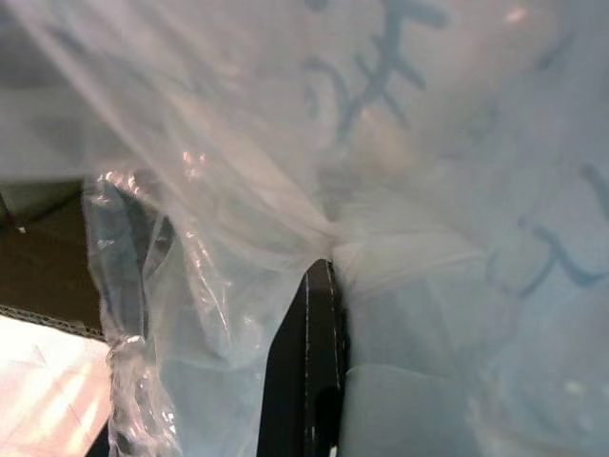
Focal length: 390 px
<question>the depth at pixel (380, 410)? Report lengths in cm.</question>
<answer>6.7</answer>
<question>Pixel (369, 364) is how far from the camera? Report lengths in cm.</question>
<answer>7.4</answer>
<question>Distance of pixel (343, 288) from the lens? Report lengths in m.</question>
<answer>0.090</answer>
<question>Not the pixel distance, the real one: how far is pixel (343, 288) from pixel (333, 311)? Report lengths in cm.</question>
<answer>1.0</answer>
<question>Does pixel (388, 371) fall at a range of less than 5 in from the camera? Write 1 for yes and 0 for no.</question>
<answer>1</answer>
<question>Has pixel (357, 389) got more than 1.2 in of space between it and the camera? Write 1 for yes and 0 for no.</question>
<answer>1</answer>
